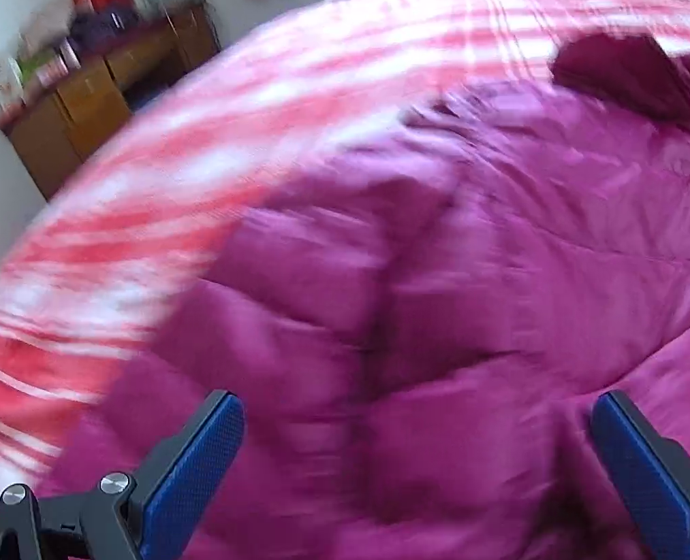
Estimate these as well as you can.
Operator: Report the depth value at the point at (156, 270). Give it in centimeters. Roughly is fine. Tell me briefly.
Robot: The distance between the lens and the point at (156, 270) is 30 centimeters.
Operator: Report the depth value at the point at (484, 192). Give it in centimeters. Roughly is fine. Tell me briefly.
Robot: The distance between the lens and the point at (484, 192) is 18 centimeters.
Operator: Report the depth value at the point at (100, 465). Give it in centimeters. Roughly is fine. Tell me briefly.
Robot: The distance between the lens and the point at (100, 465) is 17 centimeters.
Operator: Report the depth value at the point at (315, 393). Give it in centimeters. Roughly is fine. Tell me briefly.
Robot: The distance between the lens and the point at (315, 393) is 15 centimeters.
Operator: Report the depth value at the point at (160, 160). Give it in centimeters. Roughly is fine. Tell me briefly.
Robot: The distance between the lens and the point at (160, 160) is 48 centimeters.
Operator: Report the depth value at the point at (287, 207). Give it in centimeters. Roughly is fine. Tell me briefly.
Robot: The distance between the lens and the point at (287, 207) is 22 centimeters.
